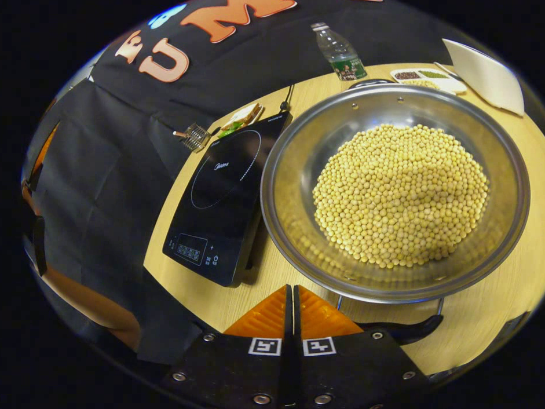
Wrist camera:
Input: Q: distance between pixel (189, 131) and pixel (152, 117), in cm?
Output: About 41.4 centimeters, straight-line.
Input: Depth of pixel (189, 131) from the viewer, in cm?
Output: It's 56.8 centimeters away.
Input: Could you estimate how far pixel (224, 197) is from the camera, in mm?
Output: Somewhere near 286 millimeters.
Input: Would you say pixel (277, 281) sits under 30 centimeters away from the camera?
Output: Yep.
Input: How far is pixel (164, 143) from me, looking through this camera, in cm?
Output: It's about 83.7 centimeters away.
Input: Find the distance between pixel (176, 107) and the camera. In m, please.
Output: Approximately 0.725 meters.
